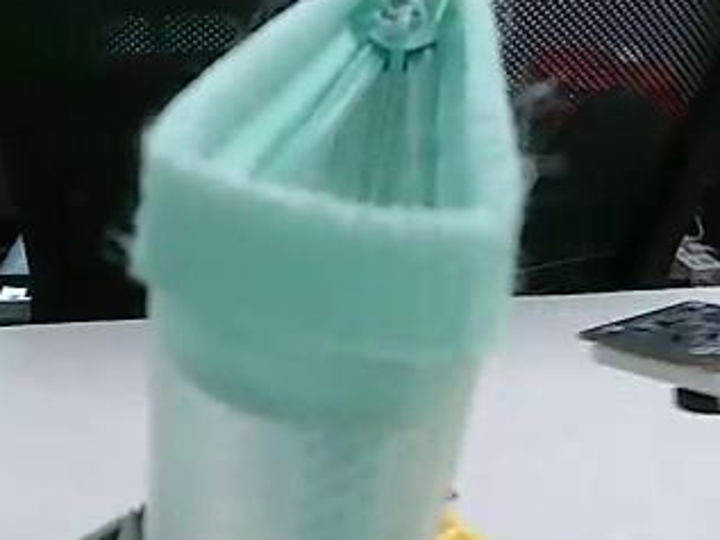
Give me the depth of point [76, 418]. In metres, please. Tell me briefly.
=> Roughly 0.402 m from the viewpoint.
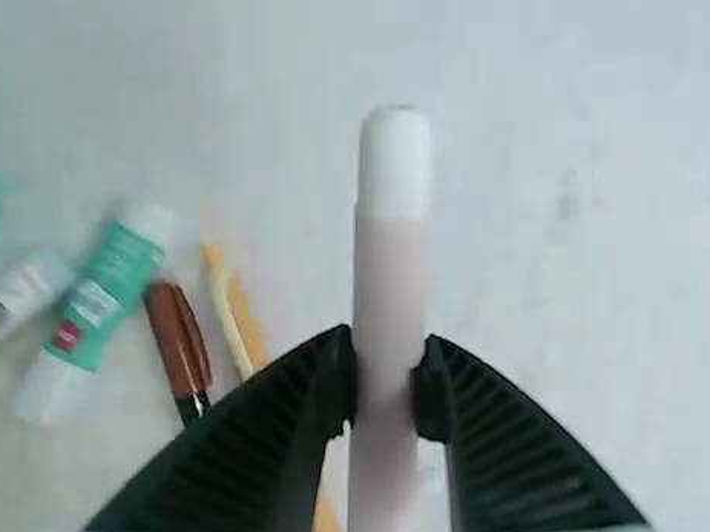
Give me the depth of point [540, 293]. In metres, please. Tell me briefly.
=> Roughly 0.272 m from the viewpoint.
